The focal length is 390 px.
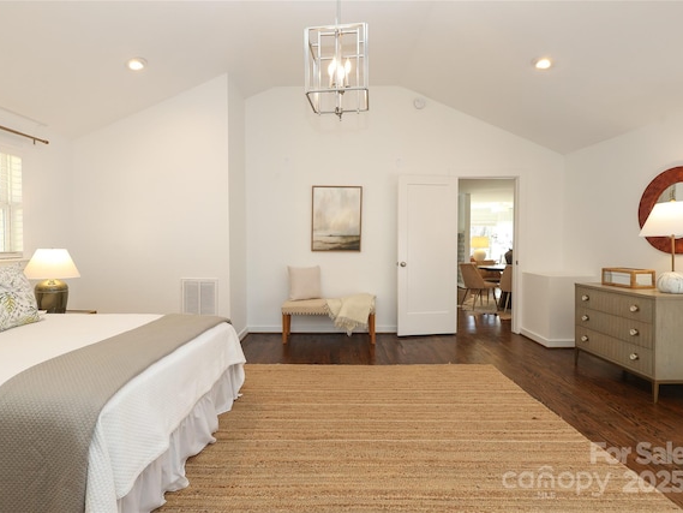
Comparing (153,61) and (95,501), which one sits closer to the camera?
(95,501)

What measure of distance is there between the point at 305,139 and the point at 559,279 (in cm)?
347

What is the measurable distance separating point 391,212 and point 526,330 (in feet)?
7.38

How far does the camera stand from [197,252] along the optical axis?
4.27 metres

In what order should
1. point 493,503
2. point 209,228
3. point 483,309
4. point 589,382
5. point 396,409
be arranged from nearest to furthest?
1. point 493,503
2. point 396,409
3. point 589,382
4. point 209,228
5. point 483,309

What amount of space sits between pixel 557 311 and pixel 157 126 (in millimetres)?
4923

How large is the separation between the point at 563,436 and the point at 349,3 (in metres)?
3.65

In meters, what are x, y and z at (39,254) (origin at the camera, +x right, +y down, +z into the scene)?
(-2.55, -0.02, 3.20)

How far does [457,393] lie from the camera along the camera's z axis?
3035 mm

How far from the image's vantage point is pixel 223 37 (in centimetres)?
366

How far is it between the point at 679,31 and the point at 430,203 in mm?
2686

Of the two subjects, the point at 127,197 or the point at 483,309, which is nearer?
the point at 127,197

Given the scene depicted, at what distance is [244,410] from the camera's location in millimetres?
2668

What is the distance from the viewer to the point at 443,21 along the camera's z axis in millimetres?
3534

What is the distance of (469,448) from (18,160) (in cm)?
440

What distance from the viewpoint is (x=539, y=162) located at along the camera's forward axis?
200 inches

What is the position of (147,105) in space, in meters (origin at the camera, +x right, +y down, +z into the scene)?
(-2.14, -1.66, 4.19)

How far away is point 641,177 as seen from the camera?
376 cm

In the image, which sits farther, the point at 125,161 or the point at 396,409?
the point at 125,161

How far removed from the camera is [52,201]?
12.9 feet

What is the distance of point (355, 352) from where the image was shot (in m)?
4.24

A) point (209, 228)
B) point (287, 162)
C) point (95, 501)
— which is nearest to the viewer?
point (95, 501)

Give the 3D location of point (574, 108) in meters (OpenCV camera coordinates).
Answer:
(2.32, -1.48, 3.96)
